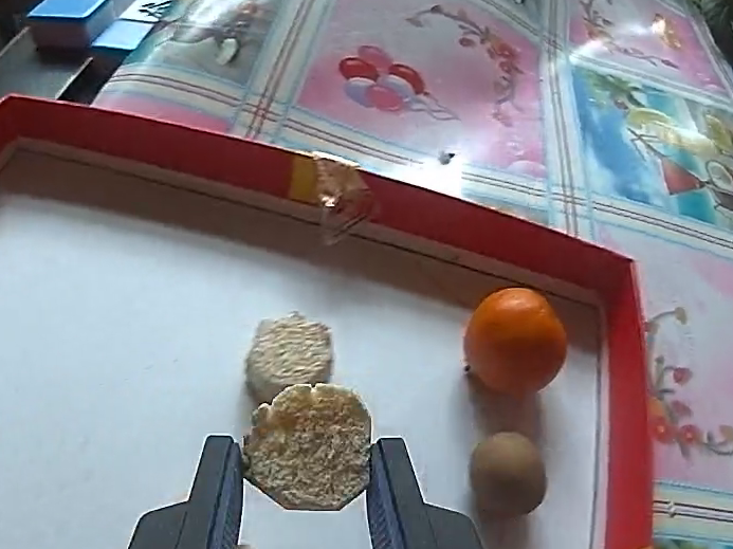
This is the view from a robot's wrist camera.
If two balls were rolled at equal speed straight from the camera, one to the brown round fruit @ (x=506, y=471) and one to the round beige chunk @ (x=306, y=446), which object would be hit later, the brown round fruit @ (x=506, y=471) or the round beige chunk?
the brown round fruit
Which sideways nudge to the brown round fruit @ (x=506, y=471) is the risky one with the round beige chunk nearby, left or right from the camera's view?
left
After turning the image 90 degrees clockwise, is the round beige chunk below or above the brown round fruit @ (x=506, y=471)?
above
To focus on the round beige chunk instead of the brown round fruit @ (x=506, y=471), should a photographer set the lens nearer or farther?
nearer
